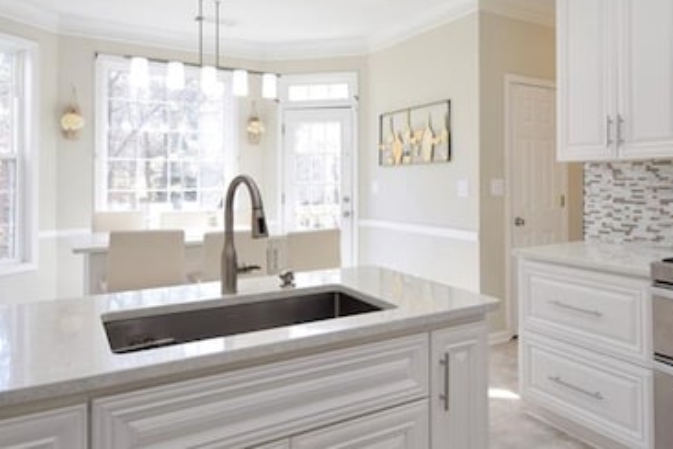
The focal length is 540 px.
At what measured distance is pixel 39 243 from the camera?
193 inches

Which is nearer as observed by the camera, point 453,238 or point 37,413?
point 37,413

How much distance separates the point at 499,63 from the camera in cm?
396

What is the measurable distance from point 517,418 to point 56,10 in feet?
15.6

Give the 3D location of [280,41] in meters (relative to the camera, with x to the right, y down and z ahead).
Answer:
(-0.56, -1.92, 5.61)

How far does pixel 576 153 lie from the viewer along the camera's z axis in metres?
2.77

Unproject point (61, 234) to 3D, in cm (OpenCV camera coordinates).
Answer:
(-234, 5, 510)

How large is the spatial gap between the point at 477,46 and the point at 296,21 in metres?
1.77

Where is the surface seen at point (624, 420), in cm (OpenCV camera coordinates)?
(125, 84, 230)

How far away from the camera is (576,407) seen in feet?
8.32

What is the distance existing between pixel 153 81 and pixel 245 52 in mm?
963

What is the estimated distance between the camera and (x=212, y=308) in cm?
184

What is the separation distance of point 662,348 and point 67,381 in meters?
2.03

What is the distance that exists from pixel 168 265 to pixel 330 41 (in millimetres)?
3058

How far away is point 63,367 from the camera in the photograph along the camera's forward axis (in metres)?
1.27

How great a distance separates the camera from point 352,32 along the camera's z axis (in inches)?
203

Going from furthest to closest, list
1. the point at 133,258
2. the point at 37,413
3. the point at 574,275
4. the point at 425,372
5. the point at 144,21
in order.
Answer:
the point at 144,21 → the point at 133,258 → the point at 574,275 → the point at 425,372 → the point at 37,413

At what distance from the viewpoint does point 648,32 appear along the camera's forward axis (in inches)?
91.1

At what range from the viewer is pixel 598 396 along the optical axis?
2410 millimetres

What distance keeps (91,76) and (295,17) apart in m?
1.93

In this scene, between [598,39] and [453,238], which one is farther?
[453,238]

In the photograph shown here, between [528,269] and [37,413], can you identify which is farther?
[528,269]

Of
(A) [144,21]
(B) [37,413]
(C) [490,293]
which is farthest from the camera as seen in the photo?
(A) [144,21]
